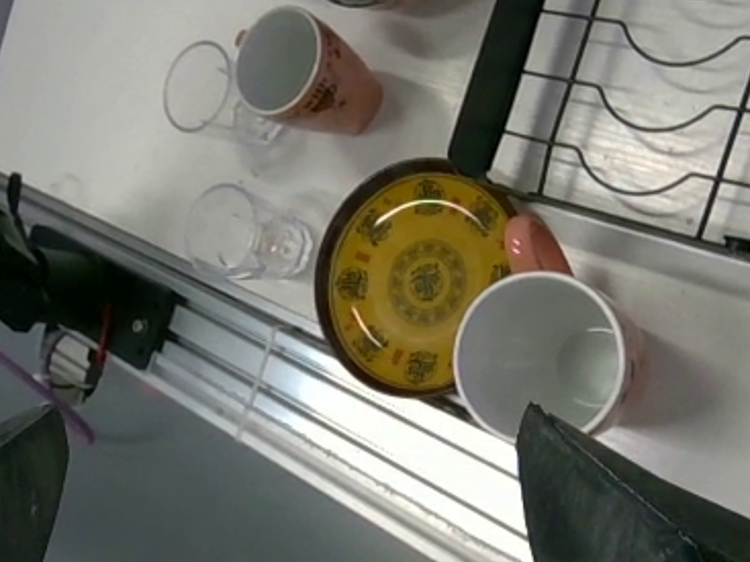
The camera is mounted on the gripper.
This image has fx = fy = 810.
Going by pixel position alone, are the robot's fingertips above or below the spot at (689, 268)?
Below.
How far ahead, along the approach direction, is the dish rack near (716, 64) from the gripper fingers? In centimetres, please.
28.3 centimetres.
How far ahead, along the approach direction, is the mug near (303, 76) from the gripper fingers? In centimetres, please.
34.8 centimetres.
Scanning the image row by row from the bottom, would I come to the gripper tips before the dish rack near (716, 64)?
Yep.
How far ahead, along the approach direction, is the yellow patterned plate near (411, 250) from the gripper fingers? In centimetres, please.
29.1 centimetres.
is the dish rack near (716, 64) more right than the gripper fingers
Yep.
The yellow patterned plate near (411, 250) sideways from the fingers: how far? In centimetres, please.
Right: 6.5 centimetres.
